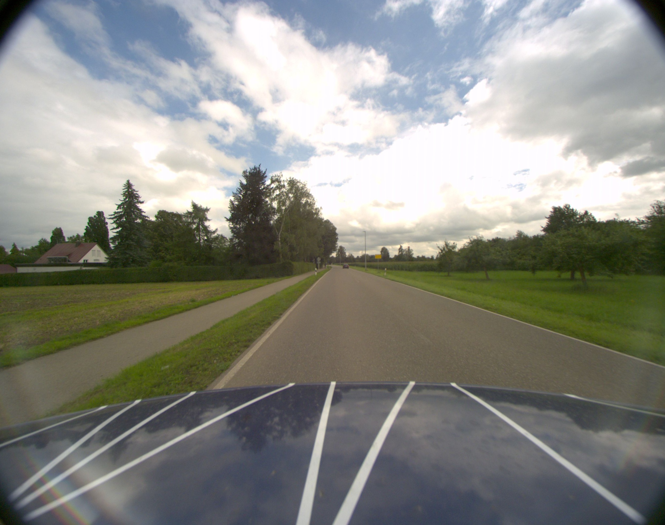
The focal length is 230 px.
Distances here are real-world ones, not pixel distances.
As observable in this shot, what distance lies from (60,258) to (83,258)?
1059 centimetres

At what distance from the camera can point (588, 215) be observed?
173 feet

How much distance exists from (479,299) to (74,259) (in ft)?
289

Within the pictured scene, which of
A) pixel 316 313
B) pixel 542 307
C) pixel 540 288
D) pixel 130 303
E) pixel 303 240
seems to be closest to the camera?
pixel 316 313

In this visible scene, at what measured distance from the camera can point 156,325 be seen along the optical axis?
8850 millimetres

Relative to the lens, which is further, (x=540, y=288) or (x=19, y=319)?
(x=540, y=288)

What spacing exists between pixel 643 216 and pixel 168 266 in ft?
253

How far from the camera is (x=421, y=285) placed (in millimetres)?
16516

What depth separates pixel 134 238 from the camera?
5359 centimetres

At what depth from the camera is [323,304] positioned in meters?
9.30

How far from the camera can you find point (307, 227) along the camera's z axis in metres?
52.8

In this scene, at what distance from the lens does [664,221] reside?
108 ft

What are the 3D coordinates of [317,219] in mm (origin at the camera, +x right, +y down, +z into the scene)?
(-4093, -11741, 59403)

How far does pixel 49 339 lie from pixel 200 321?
14.9 feet

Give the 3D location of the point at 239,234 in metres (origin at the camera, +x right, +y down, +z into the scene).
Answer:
(-17.21, -5.61, 42.44)

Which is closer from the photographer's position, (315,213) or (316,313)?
(316,313)

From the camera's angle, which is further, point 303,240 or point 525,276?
point 303,240

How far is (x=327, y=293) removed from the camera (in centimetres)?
1237

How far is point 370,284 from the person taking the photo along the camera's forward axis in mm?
16654

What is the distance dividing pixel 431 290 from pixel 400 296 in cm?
322

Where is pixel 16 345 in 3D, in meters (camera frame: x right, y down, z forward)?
(-10.17, 2.57, 7.48)

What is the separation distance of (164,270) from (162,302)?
109 ft

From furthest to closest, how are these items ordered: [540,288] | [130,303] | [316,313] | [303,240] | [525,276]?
1. [303,240]
2. [525,276]
3. [540,288]
4. [130,303]
5. [316,313]
